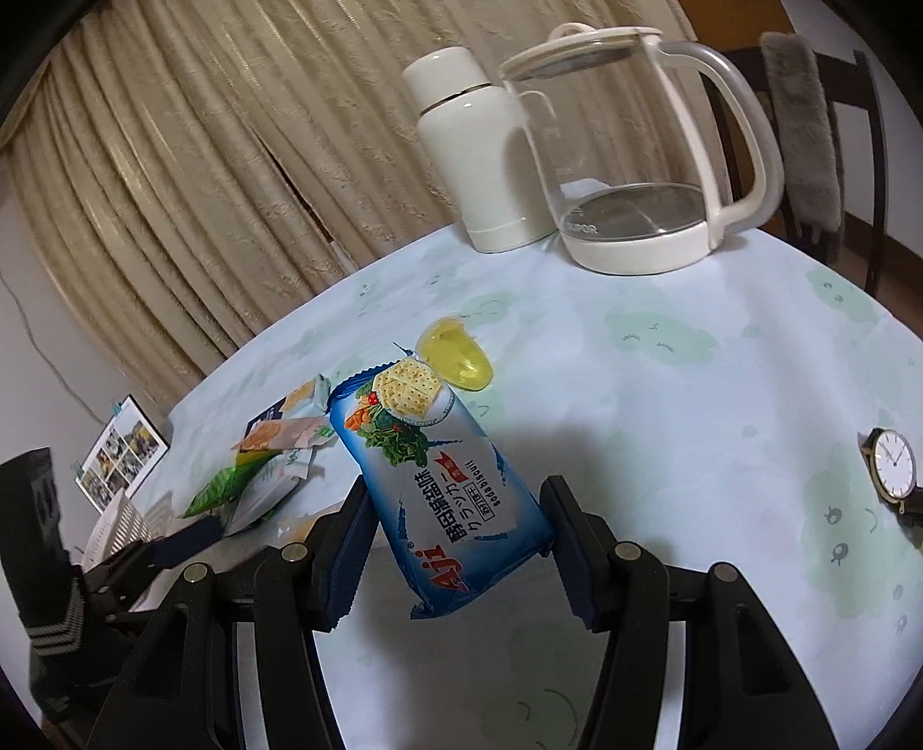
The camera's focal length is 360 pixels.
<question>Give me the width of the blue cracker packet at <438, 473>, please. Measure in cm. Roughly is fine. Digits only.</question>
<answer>4</answer>
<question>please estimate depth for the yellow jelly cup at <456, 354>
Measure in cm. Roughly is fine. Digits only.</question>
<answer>22</answer>
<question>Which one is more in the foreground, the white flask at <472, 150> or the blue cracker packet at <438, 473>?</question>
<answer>blue cracker packet</answer>
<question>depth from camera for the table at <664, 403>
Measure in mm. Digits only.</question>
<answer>149</answer>
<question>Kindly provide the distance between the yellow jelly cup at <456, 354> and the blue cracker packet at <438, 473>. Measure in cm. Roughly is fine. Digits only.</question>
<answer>12</answer>
